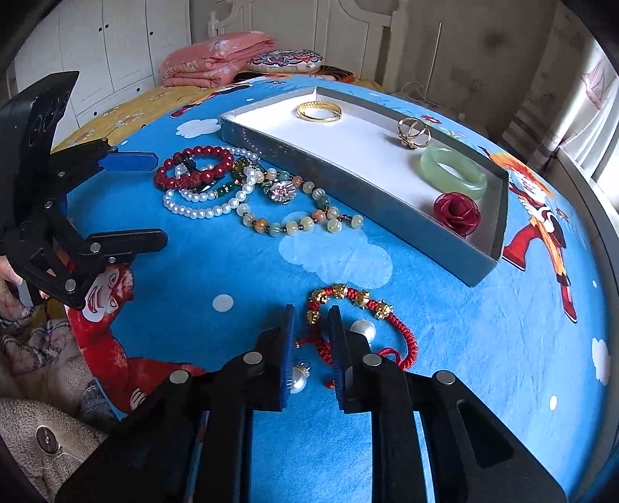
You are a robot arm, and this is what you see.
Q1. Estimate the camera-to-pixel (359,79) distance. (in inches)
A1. 38.1

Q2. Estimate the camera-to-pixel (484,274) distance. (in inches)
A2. 5.0

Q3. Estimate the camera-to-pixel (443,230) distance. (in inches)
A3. 5.2

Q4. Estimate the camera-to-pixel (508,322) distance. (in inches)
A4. 4.9

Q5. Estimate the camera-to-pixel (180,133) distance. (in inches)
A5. 10.4

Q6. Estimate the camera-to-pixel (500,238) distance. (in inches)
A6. 5.2

